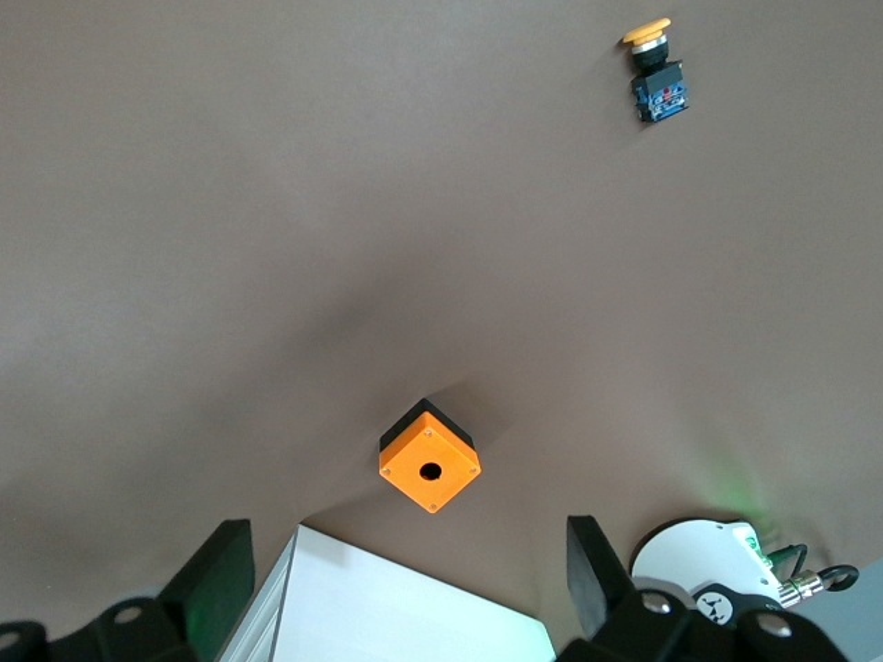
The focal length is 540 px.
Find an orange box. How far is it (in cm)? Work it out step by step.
Pixel: (428, 454)
Edge pixels: (394, 424), (459, 490)
Size in pixels = sqrt((459 - 394)**2 + (490 - 424)**2) = 93 px
Physical size ~ 9.6 cm
Depth = focal length * physical size / size in pixels = 540 * 9.6 / 93 = 55.7 cm
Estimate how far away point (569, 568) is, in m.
0.146
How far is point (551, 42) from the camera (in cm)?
46.5
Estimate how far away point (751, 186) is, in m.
0.527
